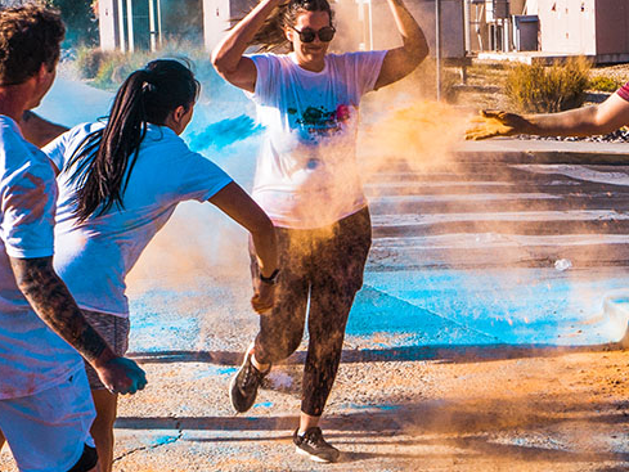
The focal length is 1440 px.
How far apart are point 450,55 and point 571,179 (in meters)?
12.1

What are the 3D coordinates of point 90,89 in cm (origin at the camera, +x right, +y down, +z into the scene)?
(-401, -263, 2571)

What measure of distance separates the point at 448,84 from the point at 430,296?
48.6 feet

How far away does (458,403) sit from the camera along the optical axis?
649cm

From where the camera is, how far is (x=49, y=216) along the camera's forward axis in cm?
370

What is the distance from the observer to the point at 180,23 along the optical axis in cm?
3034

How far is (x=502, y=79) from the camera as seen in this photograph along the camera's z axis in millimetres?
26581

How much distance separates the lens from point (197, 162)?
441 centimetres

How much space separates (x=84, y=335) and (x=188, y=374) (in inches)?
137

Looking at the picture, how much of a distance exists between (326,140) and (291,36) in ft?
1.49

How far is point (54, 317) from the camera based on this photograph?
3.60 metres

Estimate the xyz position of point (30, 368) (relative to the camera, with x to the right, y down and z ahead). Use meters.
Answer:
(-0.73, 0.34, 3.76)

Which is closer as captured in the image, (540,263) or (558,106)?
(540,263)

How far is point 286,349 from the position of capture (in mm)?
5665

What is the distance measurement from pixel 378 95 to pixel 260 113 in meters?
13.6

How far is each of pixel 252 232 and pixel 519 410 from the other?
7.29ft

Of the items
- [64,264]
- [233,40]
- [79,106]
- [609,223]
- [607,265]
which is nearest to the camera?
[64,264]

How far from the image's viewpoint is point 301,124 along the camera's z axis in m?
5.44

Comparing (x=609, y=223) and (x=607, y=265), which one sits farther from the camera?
(x=609, y=223)

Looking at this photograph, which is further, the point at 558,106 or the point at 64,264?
the point at 558,106

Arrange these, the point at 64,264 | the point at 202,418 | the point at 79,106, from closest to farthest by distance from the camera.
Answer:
the point at 64,264 < the point at 202,418 < the point at 79,106

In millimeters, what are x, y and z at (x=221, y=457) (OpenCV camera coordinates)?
(-367, 874, 5789)

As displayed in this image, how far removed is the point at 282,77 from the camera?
546cm
